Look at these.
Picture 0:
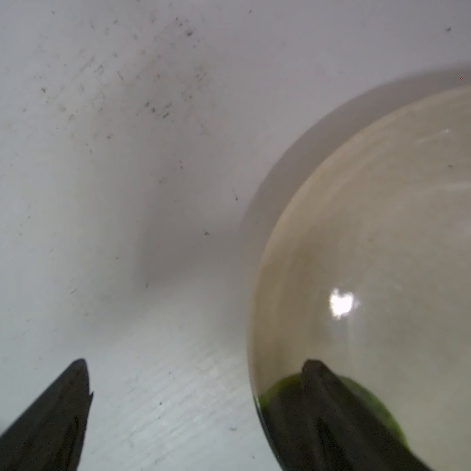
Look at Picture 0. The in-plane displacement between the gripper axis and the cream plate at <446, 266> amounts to 91 millimeters right and 24 millimeters up.
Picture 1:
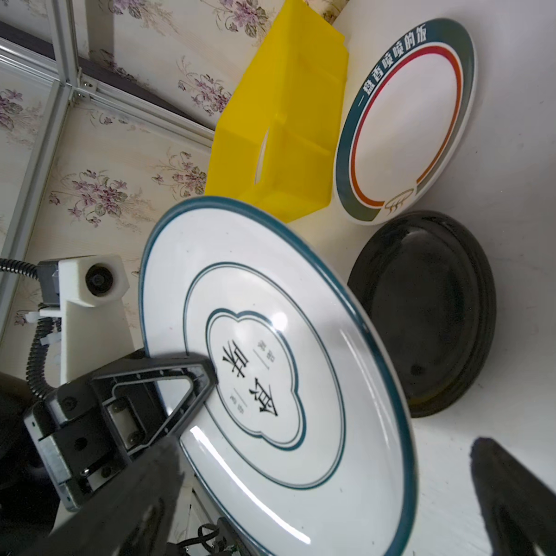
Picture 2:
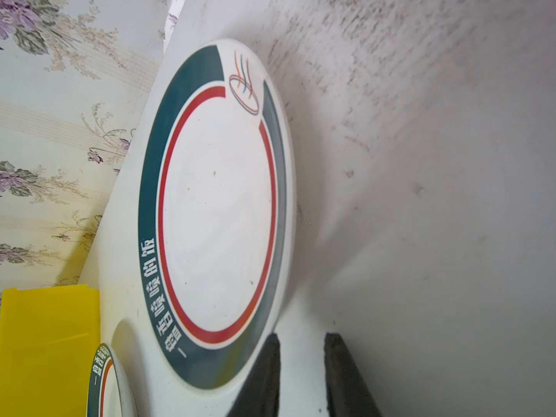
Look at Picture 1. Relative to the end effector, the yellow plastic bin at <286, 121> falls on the left.
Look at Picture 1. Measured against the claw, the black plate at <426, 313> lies right.
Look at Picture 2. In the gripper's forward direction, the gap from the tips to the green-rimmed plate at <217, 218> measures 72 millimeters.
